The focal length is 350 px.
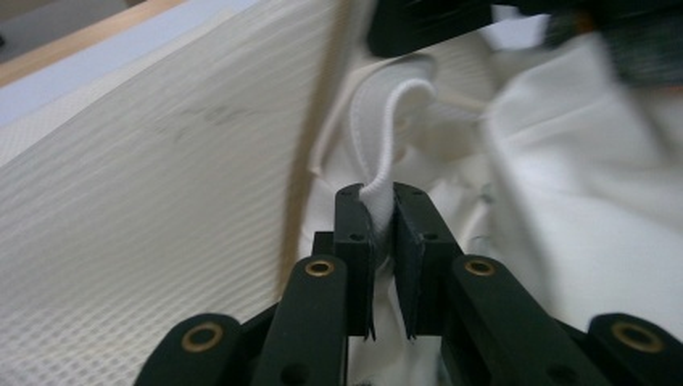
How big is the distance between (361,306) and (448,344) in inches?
0.75

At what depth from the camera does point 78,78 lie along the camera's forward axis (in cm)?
28.6

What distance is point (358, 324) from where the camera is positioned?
0.08 meters

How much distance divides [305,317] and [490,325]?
2.9 centimetres

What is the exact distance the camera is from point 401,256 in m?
0.09

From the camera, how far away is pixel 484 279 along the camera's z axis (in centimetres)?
6.5

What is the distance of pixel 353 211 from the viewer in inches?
3.48

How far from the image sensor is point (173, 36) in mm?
322

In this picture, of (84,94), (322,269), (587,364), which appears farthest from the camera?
(84,94)

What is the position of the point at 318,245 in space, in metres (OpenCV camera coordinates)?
(-0.005, 0.013, 0.084)

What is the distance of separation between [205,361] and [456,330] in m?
0.04

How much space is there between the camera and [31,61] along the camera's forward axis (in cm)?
31.8

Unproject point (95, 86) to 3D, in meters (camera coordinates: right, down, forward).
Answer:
(-0.193, -0.084, 0.273)

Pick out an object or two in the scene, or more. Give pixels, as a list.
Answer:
- mesh bag [163,200]

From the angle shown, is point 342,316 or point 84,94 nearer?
point 342,316

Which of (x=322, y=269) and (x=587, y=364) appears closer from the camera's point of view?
(x=587, y=364)

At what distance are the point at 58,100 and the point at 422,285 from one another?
12.31 inches

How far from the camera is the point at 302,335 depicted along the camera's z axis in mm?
54
